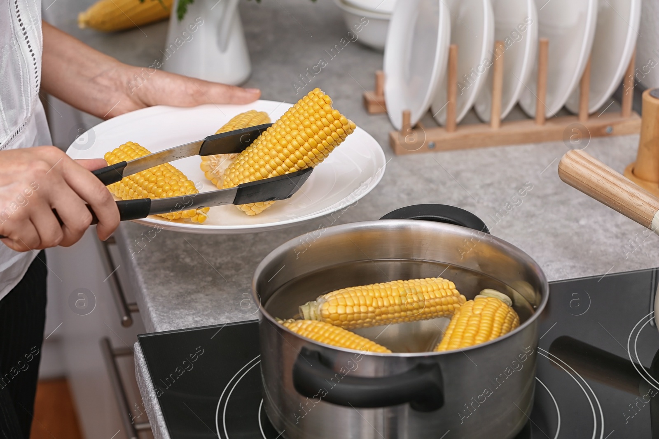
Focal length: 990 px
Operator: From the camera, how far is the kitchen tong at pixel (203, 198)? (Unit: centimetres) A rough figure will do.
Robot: 81 centimetres
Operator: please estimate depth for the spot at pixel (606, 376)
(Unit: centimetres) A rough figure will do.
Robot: 80 centimetres
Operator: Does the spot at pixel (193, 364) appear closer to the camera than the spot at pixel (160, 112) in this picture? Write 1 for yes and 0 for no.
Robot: 1
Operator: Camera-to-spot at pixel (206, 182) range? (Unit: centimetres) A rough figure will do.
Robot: 100 centimetres
